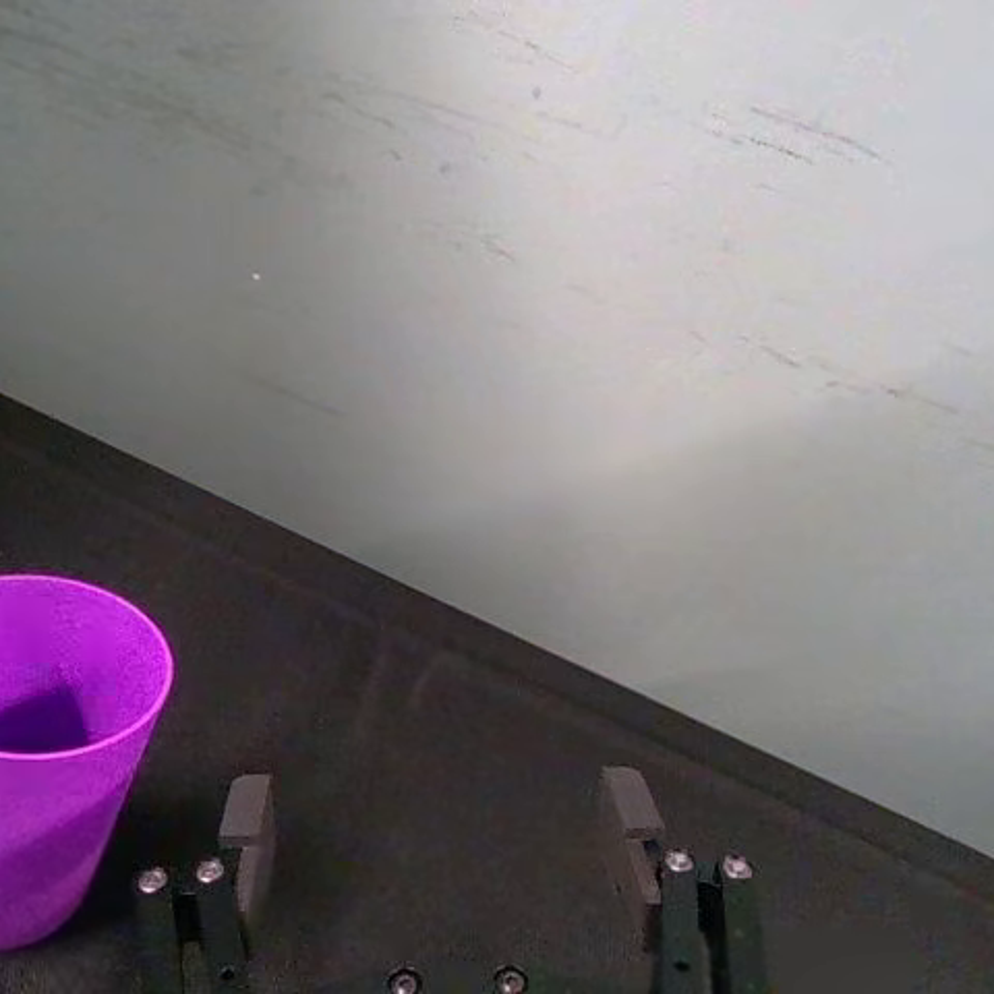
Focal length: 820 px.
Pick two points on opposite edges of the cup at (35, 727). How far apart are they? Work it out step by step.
Physical size ≈ 10.0 cm
Edges: (14, 574), (64, 923)
Apparent size = √((64 − 14)² + (923 − 574)²) = 353 px
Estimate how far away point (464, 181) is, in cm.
63.7
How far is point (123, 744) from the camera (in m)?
0.179
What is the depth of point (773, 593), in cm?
67.9
